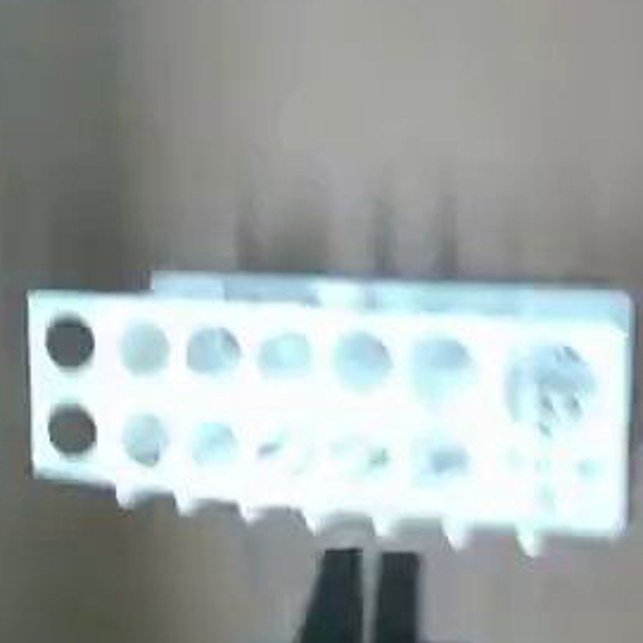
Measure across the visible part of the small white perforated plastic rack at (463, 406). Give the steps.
Actual span: about 22.0 cm
Edge pixels: (32, 398), (630, 422)
Apparent span = sqrt((630 - 32)^2 + (422 - 398)^2) = 598 px
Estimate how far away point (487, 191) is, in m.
0.395
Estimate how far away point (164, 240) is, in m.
0.437
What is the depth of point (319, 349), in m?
0.314
